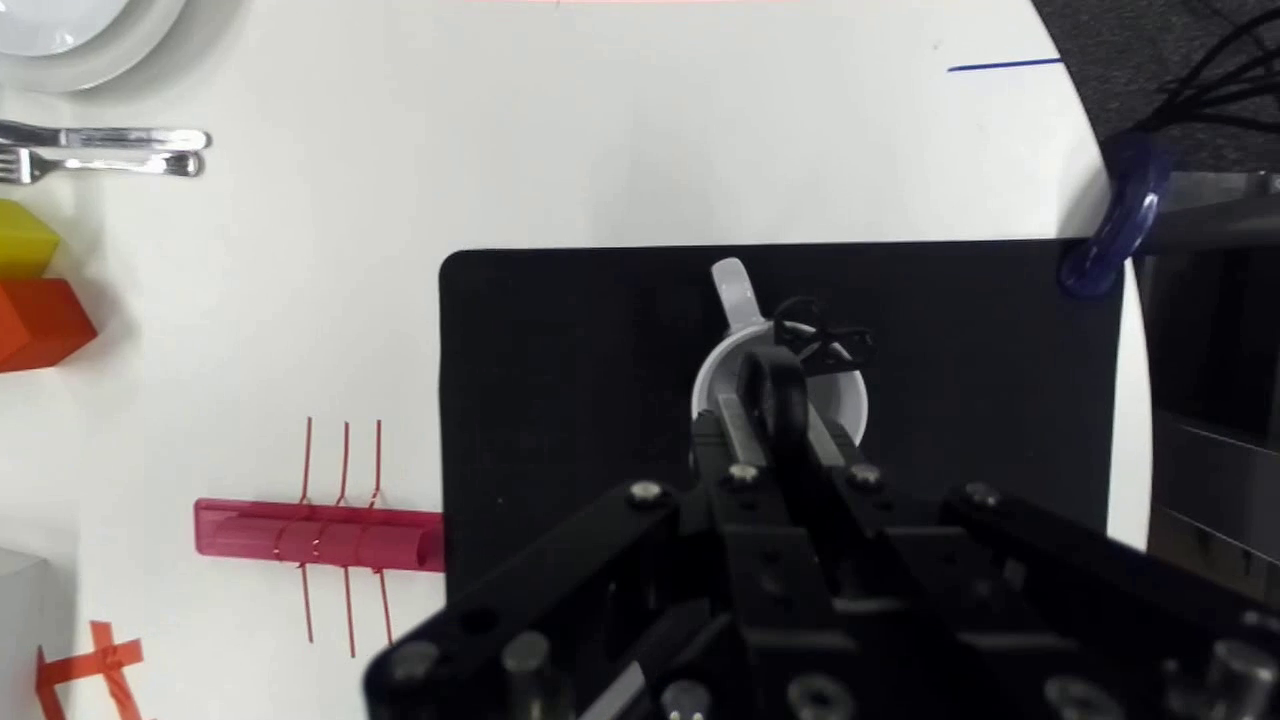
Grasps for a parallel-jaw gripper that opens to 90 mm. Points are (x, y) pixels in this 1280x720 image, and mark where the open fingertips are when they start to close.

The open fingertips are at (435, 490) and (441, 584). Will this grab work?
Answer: No

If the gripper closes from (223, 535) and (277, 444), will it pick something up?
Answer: No

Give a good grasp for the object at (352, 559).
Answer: [[312, 501], [314, 568]]

